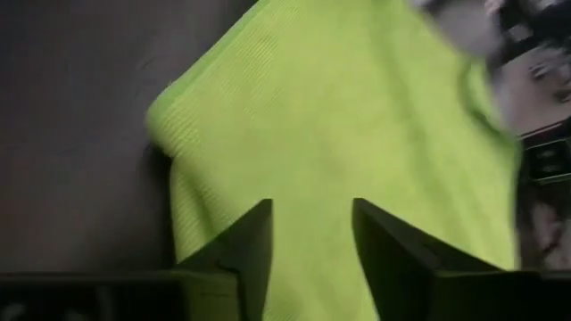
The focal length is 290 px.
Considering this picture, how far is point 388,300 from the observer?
0.078 m

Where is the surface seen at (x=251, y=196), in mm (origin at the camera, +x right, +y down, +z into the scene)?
(-19, 17, 151)

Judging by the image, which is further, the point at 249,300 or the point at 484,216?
the point at 484,216

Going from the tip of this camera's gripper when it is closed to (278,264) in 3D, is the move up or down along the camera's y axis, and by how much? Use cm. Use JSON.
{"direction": "down", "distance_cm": 3.3}

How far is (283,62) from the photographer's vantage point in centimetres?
19.1

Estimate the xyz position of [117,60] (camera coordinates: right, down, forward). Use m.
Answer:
(-0.089, -0.054, 0.149)

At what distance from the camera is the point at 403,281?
0.226 feet

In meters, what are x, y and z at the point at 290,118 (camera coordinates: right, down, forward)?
(0.002, -0.028, 0.181)

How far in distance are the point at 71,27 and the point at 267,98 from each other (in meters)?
0.105

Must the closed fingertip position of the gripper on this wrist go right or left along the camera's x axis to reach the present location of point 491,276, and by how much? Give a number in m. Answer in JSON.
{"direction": "right", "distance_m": 0.021}

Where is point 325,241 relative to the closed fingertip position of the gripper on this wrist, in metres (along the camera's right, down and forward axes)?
(0.012, 0.026, 0.059)

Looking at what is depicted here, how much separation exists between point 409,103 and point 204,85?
0.181m

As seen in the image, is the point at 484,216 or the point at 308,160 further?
the point at 484,216

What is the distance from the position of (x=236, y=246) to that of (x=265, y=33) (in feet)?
0.528

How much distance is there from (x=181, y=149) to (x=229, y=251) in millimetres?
82

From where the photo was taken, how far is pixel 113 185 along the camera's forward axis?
130 millimetres

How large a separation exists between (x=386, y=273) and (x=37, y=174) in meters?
0.138

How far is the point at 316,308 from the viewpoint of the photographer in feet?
0.500

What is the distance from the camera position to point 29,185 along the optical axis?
11.5 cm

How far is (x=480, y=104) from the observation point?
0.318 meters

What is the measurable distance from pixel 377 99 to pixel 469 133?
12.7cm

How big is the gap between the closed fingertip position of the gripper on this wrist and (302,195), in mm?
59

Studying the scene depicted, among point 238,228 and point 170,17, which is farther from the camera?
point 170,17

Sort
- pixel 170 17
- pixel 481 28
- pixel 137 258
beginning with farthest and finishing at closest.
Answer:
pixel 481 28 > pixel 170 17 > pixel 137 258

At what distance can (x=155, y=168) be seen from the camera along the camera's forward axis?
0.142 m

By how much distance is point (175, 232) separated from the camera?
13.2cm

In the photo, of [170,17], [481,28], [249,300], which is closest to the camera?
[249,300]
